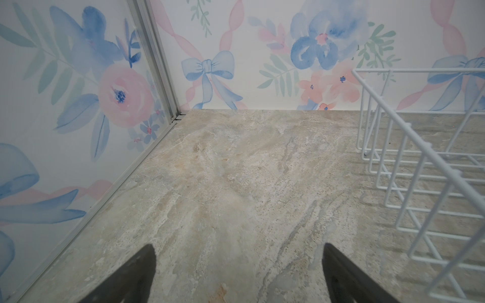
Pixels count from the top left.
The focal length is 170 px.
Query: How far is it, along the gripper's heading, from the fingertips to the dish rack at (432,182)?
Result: 127 millimetres.
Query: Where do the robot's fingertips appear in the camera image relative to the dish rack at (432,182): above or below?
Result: Below.
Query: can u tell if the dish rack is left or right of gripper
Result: Right.
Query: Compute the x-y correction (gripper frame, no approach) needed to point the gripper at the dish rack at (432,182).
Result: 267 millimetres to the right / 46 millimetres down.
